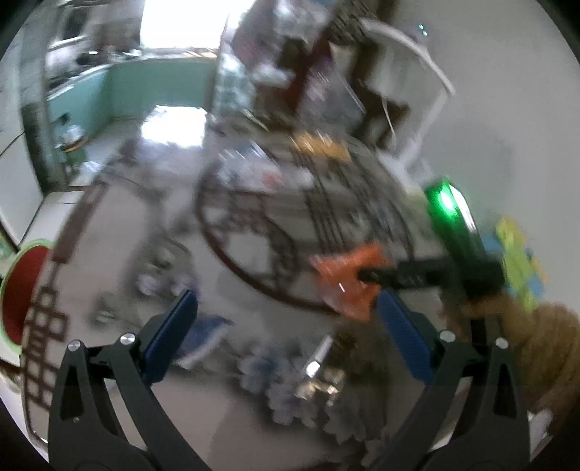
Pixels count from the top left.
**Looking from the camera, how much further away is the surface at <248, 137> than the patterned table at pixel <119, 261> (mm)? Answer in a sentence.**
Along the optical axis, the surface at <248, 137> is offset behind the patterned table at pixel <119, 261> by 319mm.

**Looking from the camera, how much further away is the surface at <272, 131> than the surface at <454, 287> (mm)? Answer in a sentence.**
Along the optical axis, the surface at <272, 131> is offset behind the surface at <454, 287> by 440mm.

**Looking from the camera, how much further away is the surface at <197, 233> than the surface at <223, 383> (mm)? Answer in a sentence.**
Along the optical axis, the surface at <197, 233> is offset behind the surface at <223, 383> by 120mm.

